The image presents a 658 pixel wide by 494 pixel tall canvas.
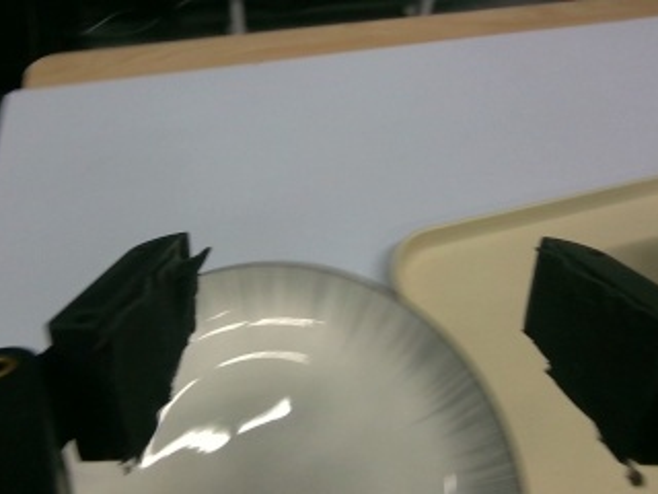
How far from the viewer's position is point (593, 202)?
11.15 inches

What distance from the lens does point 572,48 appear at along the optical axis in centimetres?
43.8

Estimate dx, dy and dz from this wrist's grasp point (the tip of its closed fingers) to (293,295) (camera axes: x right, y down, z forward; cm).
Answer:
(-2.5, 1.6, 9.9)

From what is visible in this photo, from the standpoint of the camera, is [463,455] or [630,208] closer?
[463,455]

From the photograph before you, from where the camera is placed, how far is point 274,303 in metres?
0.21

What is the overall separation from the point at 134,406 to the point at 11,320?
0.20 meters

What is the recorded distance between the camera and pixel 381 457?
18.1 cm

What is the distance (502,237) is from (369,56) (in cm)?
22.5

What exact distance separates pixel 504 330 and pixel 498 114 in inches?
7.87

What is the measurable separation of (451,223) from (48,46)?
126.1 centimetres

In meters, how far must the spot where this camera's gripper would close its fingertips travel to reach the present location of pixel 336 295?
0.10

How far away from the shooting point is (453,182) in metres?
0.30

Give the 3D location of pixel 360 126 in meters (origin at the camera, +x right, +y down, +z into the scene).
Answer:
(0.024, -0.090, 0.334)

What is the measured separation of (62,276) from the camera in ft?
0.76

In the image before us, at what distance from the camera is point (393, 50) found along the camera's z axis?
1.357ft

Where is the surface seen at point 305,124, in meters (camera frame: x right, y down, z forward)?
(-0.018, -0.091, 0.331)

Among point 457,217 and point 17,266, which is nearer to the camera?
point 17,266

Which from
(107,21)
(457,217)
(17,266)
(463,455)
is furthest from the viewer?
(107,21)

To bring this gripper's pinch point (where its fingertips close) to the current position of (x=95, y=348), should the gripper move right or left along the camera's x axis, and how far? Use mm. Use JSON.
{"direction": "left", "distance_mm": 41}

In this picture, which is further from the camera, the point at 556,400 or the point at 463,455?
the point at 556,400

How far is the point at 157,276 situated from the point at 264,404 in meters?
0.13

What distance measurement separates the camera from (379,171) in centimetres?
30.2

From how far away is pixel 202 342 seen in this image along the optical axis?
203 millimetres

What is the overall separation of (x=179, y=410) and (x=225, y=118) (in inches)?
8.59

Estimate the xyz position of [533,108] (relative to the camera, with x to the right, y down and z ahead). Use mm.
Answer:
(166, -113, 363)

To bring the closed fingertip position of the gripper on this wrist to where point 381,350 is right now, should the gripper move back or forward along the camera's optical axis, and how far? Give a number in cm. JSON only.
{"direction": "forward", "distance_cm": 9.0}

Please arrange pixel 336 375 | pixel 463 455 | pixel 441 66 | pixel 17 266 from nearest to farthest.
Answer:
1. pixel 463 455
2. pixel 336 375
3. pixel 17 266
4. pixel 441 66
